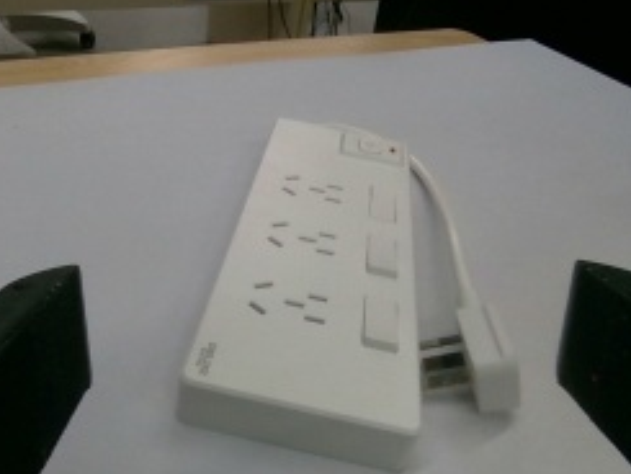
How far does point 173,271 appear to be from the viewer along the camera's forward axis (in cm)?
26.5

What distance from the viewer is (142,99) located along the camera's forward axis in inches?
15.64

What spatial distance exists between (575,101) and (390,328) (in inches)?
16.53

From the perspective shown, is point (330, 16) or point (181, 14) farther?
point (181, 14)

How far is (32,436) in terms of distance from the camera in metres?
0.076

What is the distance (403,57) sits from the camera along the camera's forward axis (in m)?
0.563

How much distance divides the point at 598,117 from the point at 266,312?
43.1cm

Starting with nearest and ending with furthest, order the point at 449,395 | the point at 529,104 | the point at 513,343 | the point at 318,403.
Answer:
1. the point at 318,403
2. the point at 449,395
3. the point at 513,343
4. the point at 529,104

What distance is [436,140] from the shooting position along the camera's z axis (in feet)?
1.415

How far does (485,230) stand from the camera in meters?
0.345

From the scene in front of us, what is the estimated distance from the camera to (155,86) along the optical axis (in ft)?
1.363

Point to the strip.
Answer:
(318, 284)

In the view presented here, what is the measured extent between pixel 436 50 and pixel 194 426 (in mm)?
506

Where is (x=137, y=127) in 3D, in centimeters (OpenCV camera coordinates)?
(-11.8, -7.3, 36.4)

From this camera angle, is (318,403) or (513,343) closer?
(318,403)

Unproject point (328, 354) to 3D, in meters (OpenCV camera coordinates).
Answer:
(0.004, 0.044, 0.210)

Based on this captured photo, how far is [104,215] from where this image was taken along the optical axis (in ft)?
0.944

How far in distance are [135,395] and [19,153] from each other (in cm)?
18.9
